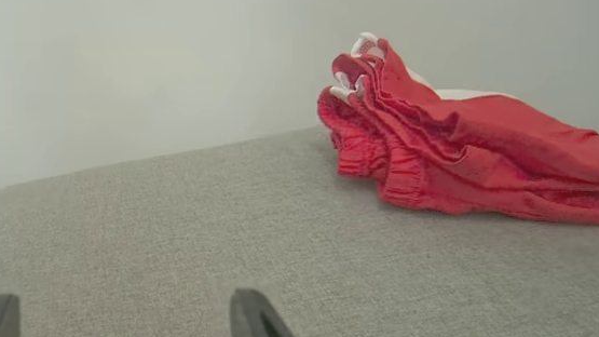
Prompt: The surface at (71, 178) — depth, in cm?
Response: around 38.7 cm

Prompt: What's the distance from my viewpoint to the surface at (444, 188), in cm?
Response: around 30.2 cm

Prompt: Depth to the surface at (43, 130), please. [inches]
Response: around 20.6 in

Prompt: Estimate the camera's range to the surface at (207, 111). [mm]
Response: around 579 mm

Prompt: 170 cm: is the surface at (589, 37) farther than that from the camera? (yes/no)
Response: no

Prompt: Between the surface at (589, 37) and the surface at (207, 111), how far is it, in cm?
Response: around 41.8 cm

